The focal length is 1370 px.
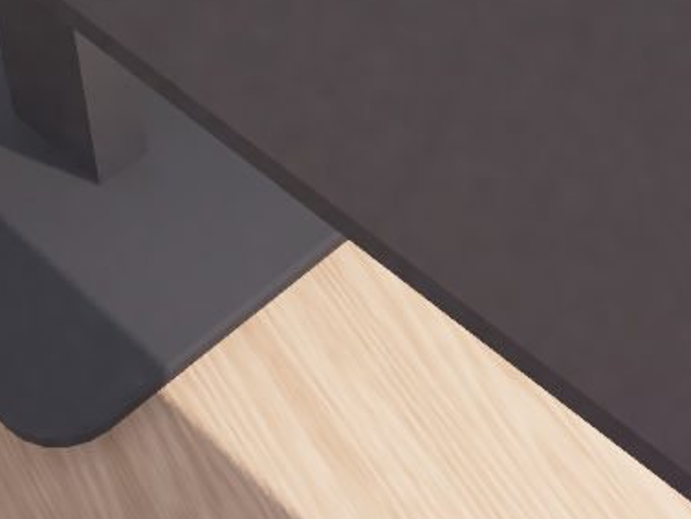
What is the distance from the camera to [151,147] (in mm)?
541

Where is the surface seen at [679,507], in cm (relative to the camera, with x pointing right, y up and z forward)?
(10.9, -8.1, 46.4)

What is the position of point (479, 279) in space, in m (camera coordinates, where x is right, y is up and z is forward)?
(0.034, -0.005, 0.351)

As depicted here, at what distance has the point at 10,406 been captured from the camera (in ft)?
1.528

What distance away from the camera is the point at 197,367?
1.608 ft

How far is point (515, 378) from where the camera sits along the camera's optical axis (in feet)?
1.614

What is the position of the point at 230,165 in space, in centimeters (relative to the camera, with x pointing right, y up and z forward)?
(-4.5, 3.7, 53.6)

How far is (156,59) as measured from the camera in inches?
16.06

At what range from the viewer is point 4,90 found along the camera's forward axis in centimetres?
55.8

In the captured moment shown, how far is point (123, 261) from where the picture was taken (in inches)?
19.90

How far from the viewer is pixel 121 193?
526 millimetres

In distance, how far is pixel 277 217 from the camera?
0.521 metres
